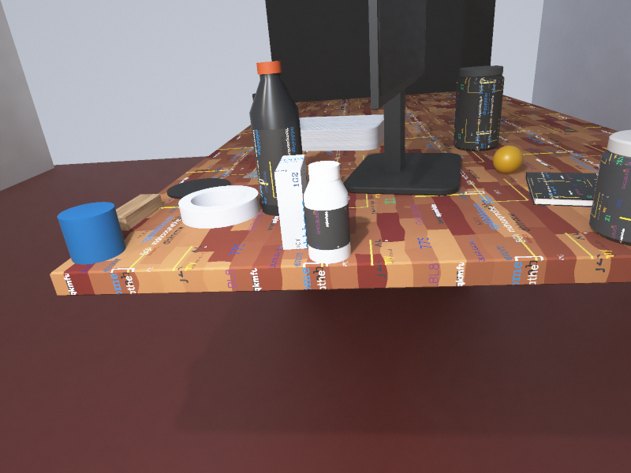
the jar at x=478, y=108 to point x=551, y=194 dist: 30 cm
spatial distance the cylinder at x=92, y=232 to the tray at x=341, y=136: 56 cm
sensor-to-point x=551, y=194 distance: 54 cm
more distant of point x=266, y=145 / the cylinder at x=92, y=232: point x=266, y=145
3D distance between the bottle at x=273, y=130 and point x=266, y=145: 2 cm
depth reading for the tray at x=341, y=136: 90 cm
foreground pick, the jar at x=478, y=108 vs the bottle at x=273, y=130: the bottle
